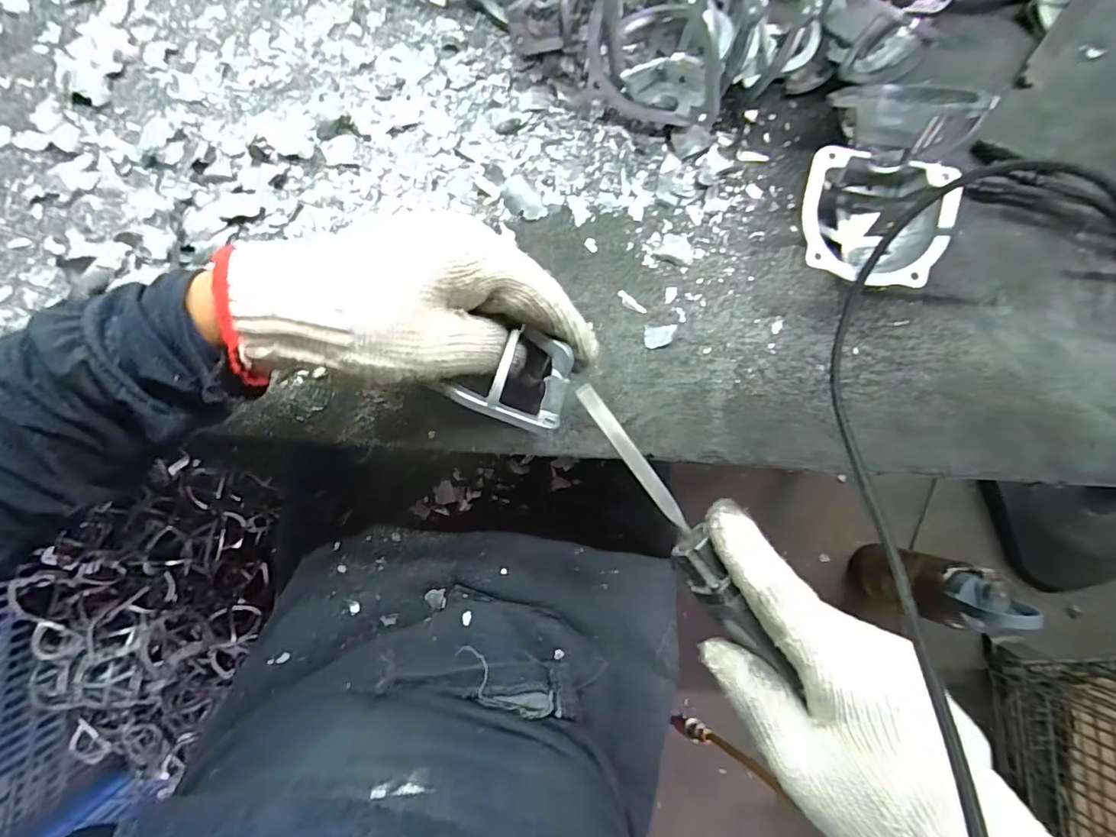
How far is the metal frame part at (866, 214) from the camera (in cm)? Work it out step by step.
Opposite edges: (800, 214), (958, 214)
Actual size ≈ 9.8 cm
Size in the image = 958 - 800 = 158 px
Focal length ≈ 530 px
Distance from the camera = focal length * actual size / size in the image = 530 * 9.8 / 158 = 32.9 cm
